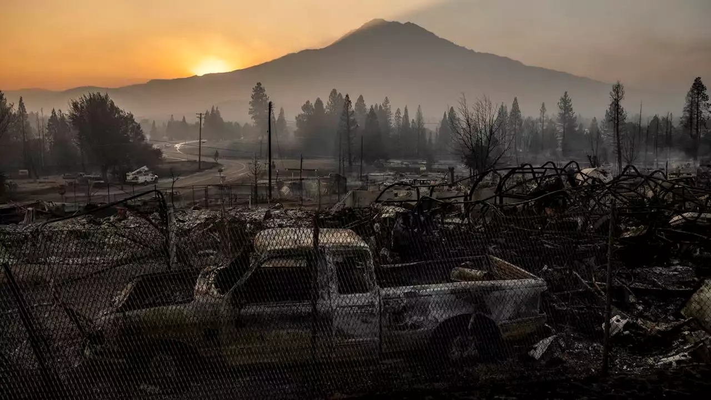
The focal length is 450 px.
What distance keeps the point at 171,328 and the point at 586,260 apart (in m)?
5.98

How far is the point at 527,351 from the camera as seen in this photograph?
5.24m

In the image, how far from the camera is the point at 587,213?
6172 mm

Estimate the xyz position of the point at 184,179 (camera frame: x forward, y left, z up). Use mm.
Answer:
(56031, 21376, 2598)

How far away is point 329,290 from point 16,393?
10.4ft

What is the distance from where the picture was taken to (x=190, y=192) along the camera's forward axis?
40.6 m

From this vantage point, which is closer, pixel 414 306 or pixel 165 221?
pixel 414 306

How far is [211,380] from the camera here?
4.58m

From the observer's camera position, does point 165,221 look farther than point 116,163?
No

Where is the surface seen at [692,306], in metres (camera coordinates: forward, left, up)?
(6.00, -4.50, -1.43)

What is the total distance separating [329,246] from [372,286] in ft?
1.99

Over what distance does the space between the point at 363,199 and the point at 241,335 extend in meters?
12.9

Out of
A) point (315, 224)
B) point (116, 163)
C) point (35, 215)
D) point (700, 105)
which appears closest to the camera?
point (315, 224)

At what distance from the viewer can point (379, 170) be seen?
233 ft

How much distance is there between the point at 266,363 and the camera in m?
4.52

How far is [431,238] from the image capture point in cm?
685

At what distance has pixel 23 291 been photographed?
4582 millimetres

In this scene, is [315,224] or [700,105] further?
[700,105]

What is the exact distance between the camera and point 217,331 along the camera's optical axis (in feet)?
14.5

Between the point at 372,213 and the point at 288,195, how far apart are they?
94.5 feet

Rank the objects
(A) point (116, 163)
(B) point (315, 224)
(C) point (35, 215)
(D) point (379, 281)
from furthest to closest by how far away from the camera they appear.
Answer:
(A) point (116, 163)
(C) point (35, 215)
(D) point (379, 281)
(B) point (315, 224)

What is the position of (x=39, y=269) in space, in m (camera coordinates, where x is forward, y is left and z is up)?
(4.57, 3.21, -0.70)

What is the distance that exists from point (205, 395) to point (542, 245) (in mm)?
4630
